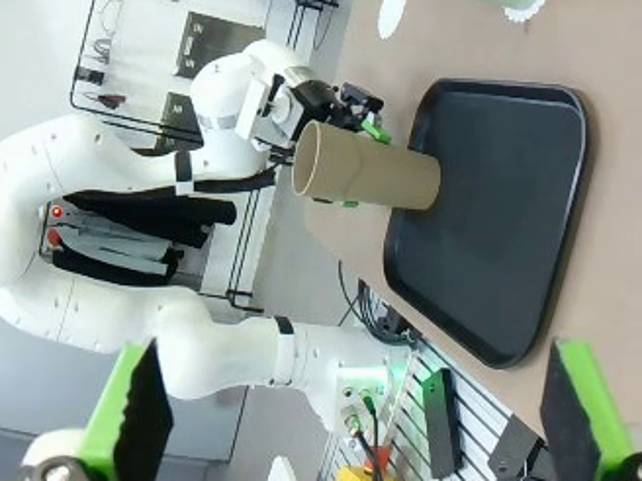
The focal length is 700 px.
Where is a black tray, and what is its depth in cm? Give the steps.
Pixel: (476, 261)
Edge pixels: (454, 337), (516, 84)
Apparent size = sqrt((516 - 454)**2 + (337 - 84)**2) = 260 px
Physical size ~ 26.5 cm
Distance = focal length * physical size / apparent size = 700 * 26.5 / 260 = 71.3 cm
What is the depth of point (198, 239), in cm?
446.4
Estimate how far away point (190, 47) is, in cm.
450.3
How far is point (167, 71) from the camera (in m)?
4.487
